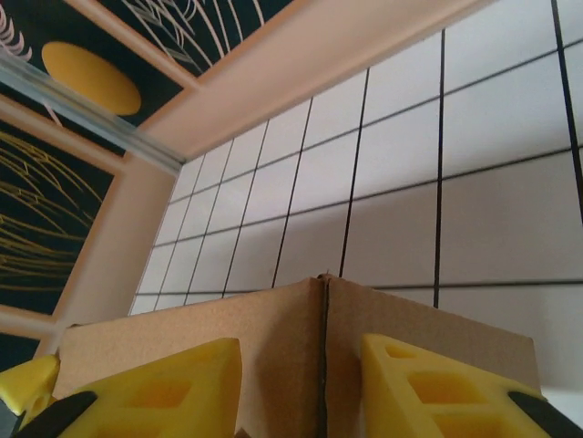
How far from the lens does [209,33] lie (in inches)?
20.61

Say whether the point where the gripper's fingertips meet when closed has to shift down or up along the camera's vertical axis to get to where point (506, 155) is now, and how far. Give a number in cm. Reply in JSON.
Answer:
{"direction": "up", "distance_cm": 9.0}

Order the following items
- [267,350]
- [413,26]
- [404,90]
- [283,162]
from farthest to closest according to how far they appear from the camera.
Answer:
[283,162] > [413,26] > [404,90] > [267,350]

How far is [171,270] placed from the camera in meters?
0.639

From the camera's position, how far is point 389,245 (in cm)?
33.8

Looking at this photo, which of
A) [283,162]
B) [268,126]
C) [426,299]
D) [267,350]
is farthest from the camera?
[268,126]

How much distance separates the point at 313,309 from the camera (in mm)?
88

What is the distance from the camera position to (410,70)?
414 mm

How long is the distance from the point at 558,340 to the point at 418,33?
1.211 ft

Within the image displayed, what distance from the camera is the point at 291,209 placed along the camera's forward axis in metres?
0.466

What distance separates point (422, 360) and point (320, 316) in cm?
2.5

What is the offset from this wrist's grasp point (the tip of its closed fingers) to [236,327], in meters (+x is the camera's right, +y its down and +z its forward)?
(-0.019, -0.003, 0.015)

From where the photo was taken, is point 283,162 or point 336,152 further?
point 283,162

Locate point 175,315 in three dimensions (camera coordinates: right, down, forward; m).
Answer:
(-0.045, 0.036, 0.140)

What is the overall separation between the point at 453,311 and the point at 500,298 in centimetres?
3.5

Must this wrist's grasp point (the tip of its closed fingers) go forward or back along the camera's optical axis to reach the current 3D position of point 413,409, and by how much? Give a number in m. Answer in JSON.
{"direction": "back", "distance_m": 0.035}

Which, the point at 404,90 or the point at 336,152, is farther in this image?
the point at 336,152

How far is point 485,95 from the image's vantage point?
0.330 m

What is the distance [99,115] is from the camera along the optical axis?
0.753 meters

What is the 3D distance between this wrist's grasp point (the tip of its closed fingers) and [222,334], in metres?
0.031

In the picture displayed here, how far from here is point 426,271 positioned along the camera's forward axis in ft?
0.987

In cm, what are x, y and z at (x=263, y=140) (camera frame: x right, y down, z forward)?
(-4.6, -13.7, 59.7)

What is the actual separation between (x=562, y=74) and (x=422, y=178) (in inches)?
5.25

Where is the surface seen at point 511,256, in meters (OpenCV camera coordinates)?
(0.160, 0.025, 0.259)

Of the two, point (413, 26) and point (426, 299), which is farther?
point (413, 26)

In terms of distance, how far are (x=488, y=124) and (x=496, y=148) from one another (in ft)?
0.091

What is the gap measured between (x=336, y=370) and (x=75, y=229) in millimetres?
766
